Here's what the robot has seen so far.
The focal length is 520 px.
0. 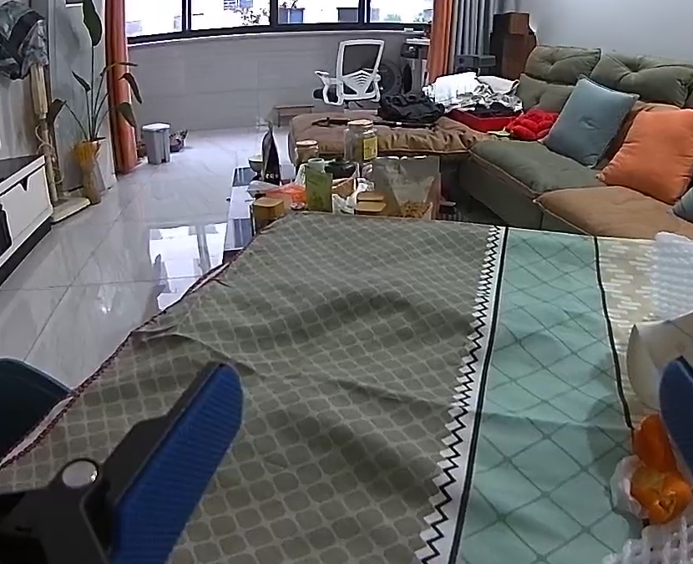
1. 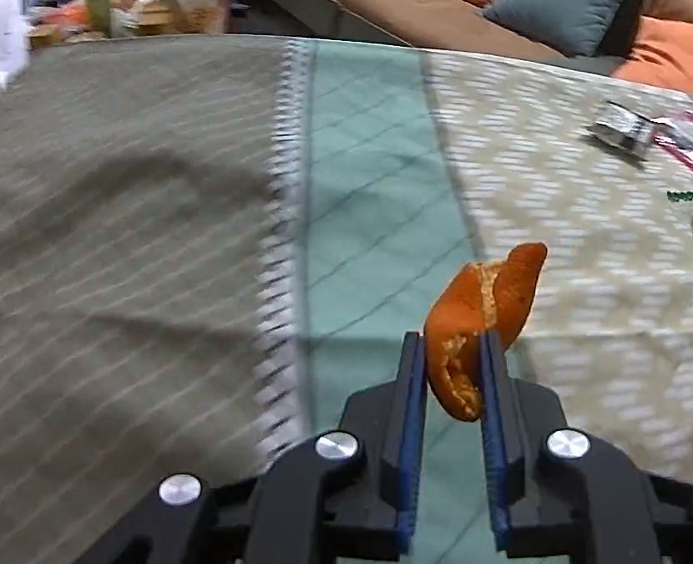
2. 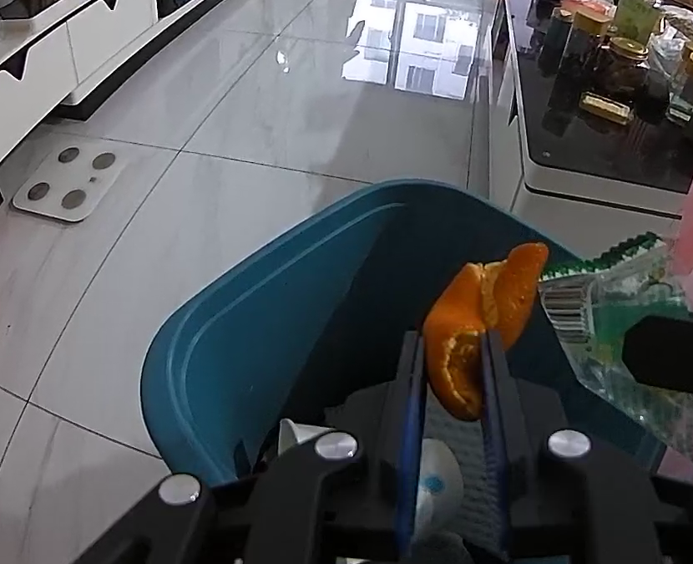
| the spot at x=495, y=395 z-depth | 0.3 feet. |
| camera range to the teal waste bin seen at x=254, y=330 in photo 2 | 0.8 feet. |
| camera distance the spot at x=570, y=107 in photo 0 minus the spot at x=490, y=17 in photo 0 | -4.1 feet. |
